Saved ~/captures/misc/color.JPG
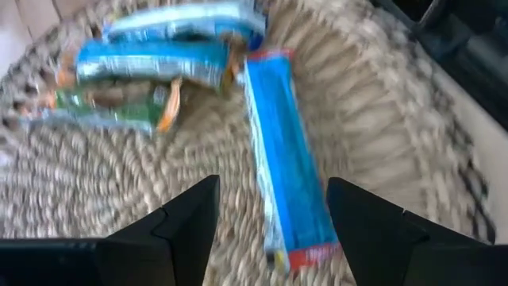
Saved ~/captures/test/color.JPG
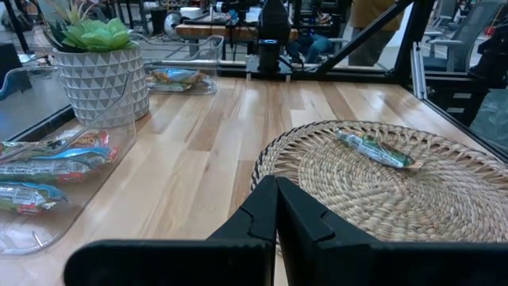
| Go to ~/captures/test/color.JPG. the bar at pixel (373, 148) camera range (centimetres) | 37.4 |
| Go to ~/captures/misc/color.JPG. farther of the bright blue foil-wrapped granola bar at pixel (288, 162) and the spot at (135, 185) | spot at (135, 185) |
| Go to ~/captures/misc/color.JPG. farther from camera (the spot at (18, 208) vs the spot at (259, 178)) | spot at (18, 208) |
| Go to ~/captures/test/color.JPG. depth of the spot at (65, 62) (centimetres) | 39.1 |
